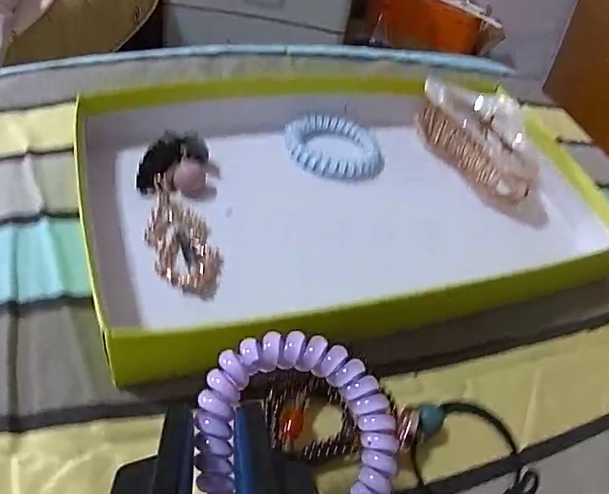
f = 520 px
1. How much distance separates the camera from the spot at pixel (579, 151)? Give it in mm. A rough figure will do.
about 381 mm
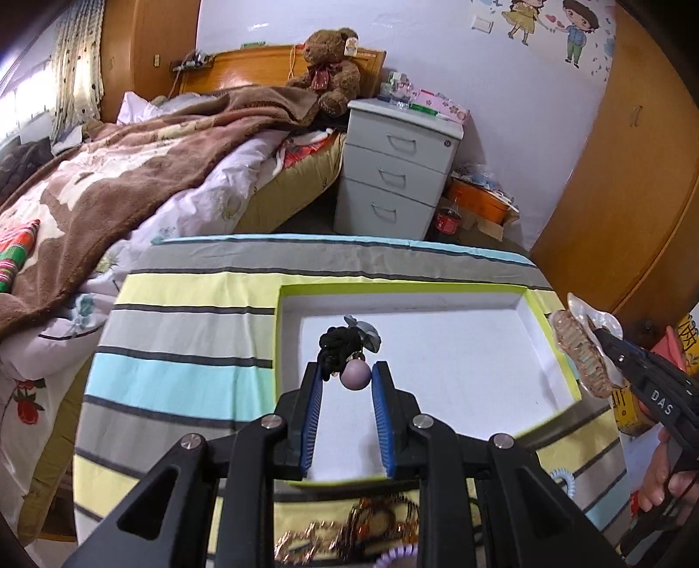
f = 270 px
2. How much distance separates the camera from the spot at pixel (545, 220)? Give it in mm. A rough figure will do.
about 1121 mm
